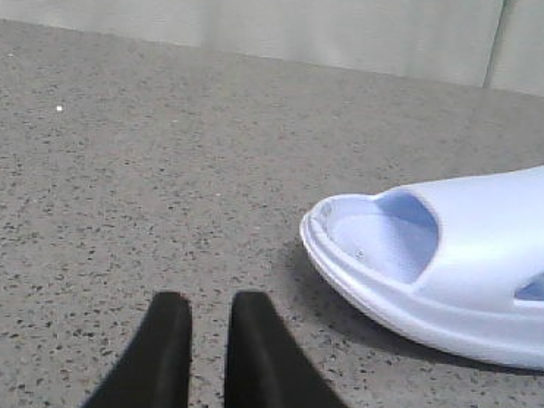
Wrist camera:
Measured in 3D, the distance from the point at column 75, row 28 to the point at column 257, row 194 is 29.8 cm.
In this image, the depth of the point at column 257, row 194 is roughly 38.1 cm.
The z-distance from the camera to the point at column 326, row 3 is 61.4 cm.
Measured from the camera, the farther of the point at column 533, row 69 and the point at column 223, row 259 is the point at column 533, row 69.
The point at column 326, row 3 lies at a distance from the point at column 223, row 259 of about 36.2 cm.
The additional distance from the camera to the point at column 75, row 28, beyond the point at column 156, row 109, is 12.5 cm.
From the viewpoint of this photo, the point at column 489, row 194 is 31.2 cm away.
